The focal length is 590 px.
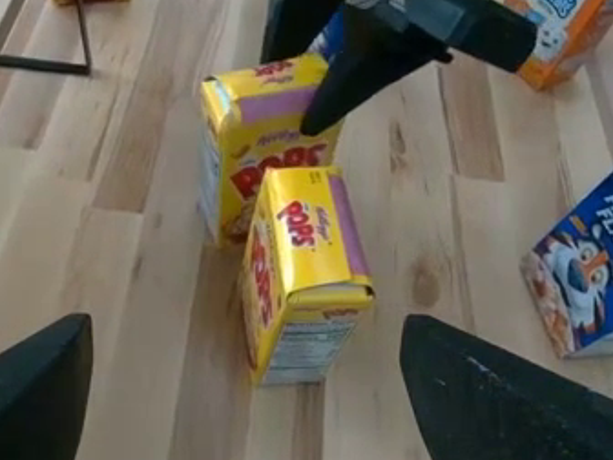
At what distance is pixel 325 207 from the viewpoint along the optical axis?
0.28 meters

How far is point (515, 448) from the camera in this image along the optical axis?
0.08 m

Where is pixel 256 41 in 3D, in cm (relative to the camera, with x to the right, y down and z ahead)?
(-4.6, -16.7, 52.6)

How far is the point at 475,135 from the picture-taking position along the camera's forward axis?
1.663 feet

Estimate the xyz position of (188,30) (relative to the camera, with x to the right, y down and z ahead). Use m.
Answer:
(-0.106, -0.179, 0.520)

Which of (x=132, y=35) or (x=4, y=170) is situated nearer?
(x=4, y=170)

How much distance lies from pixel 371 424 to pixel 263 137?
18.1cm

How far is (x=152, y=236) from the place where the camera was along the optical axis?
15.79 inches

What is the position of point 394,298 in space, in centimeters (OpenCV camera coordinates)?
(5.7, 4.6, 41.2)

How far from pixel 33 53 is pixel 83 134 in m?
0.10

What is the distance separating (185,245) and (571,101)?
359mm

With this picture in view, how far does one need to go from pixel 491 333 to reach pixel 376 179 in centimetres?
13.6

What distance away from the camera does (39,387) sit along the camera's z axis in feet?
0.24

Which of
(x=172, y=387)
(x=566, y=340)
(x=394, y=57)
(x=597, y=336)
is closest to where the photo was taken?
(x=394, y=57)

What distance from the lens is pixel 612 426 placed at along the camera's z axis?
7.2 centimetres

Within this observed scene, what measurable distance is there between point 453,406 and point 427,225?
0.36 metres

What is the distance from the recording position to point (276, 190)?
0.29 meters

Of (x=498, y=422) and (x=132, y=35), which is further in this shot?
(x=132, y=35)

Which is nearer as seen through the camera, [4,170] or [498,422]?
[498,422]

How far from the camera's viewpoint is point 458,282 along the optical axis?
0.43 meters

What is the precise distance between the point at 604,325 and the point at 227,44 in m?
0.35

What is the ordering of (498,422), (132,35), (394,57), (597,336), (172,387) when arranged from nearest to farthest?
(498,422), (394,57), (172,387), (597,336), (132,35)

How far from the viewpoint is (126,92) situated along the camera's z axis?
0.47 metres
